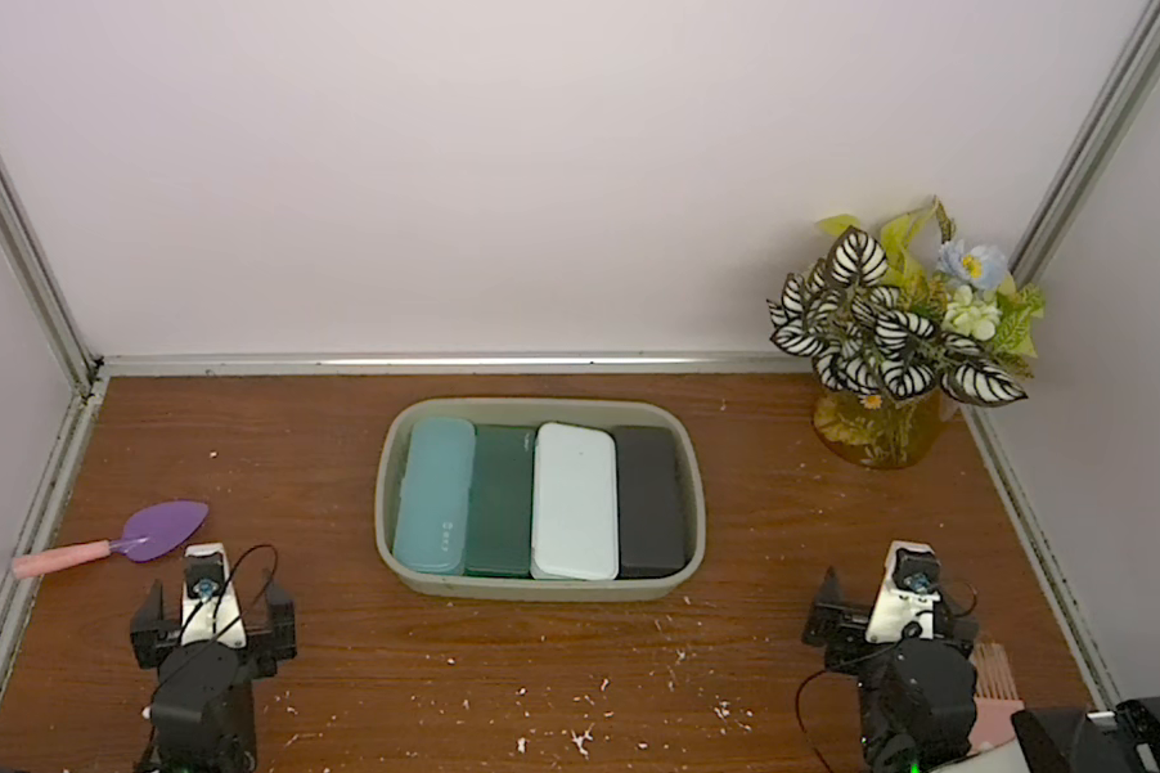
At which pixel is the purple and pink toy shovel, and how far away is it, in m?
(158, 527), 1.078 m
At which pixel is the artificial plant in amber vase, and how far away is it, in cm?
(897, 322), 88.8 cm
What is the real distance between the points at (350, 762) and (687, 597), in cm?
39.2
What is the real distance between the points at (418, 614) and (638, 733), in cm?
26.1
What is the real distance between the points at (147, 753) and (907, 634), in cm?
62.1
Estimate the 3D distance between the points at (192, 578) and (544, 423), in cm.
47.4
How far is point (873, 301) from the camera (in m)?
0.933
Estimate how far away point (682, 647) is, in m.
0.975
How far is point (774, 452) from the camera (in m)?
1.157
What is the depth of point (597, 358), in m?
1.281
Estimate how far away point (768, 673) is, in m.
0.955
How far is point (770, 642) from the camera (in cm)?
98.5
